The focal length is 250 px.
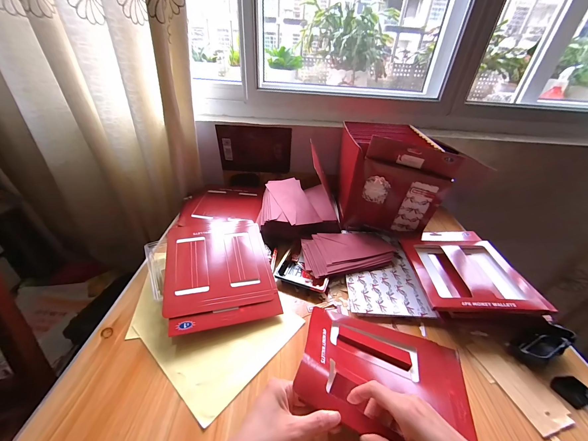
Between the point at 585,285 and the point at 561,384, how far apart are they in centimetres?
102.8

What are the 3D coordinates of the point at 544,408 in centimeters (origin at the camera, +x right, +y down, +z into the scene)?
(36.4, 27.4, 36.4)

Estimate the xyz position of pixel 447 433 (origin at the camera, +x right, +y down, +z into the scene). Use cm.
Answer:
(15.3, 21.3, 25.0)

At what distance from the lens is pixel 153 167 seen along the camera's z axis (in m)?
0.76

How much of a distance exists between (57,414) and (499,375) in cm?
64.7

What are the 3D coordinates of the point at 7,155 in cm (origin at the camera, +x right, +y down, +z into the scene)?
(-90.5, -20.6, 78.9)

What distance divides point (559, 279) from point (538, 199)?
16.35 inches

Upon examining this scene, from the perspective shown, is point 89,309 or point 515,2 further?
point 515,2

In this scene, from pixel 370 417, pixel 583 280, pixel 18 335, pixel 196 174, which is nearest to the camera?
pixel 370 417

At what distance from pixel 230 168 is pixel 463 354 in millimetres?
788

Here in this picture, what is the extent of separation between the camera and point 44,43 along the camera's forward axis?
1.938 feet

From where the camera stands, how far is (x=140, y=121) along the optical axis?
66.7 cm

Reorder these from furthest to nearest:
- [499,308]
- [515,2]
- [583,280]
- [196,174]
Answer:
[515,2]
[583,280]
[196,174]
[499,308]

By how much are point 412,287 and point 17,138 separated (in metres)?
1.21

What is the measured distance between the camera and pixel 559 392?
38.6cm

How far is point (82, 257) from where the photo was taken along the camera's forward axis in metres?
1.06

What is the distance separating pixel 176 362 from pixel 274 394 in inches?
7.62

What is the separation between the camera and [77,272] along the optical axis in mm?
1063

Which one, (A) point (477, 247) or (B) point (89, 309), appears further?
(B) point (89, 309)

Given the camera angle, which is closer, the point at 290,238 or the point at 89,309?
the point at 290,238

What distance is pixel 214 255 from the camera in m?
0.53

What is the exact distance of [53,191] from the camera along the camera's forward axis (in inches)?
35.47

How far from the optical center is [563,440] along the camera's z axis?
33.7 centimetres
